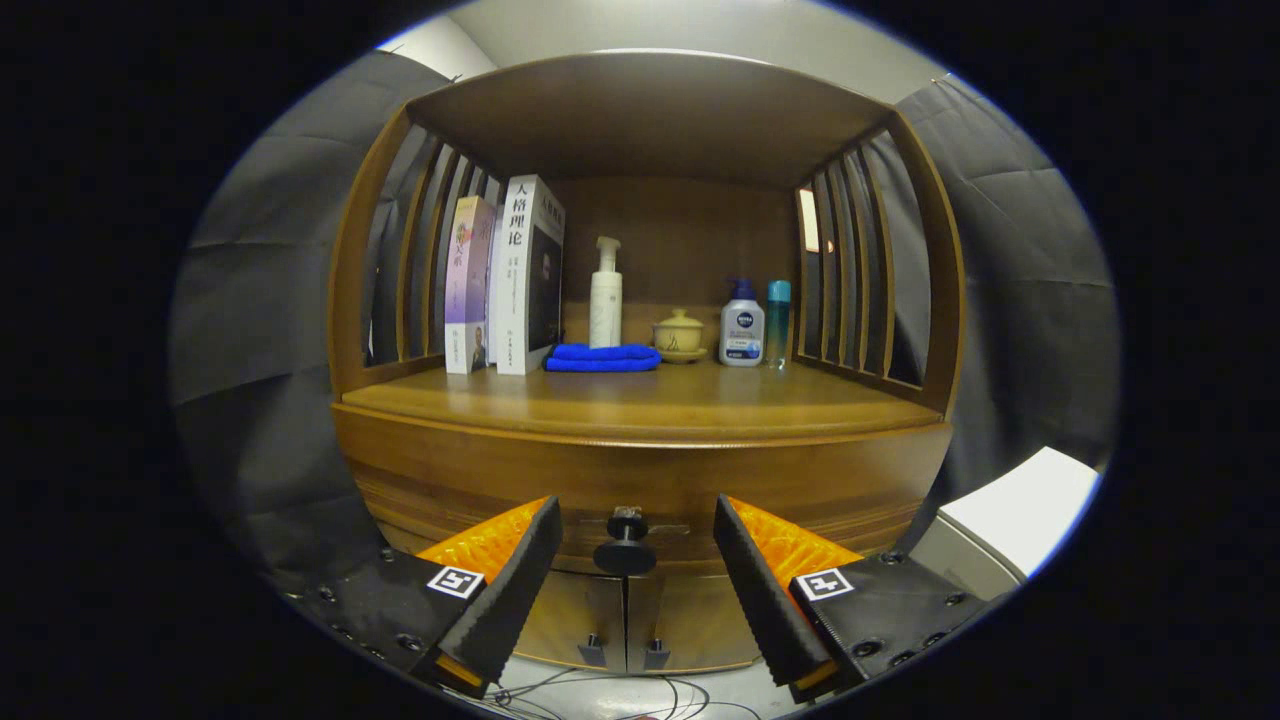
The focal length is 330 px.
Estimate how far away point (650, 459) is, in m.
0.19
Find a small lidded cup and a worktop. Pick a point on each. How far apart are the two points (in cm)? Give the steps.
Small lidded cup: pixel (679, 332), depth ≈ 42.2 cm
Worktop: pixel (640, 400), depth ≈ 25.3 cm
Gap across the image ≈ 9.7 cm
Depth gap = 42.2 − 25.3 = 16.9 cm
Straight-line distance = √(gap across the image² + depth gap²) = √(9.7² + 16.9²) = 19.5 cm
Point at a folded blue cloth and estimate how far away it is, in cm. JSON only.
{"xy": [603, 358], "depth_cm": 36.7}
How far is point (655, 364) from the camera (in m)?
0.38
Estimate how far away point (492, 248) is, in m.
0.34
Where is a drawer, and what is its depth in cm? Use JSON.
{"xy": [640, 490], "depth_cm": 18.9}
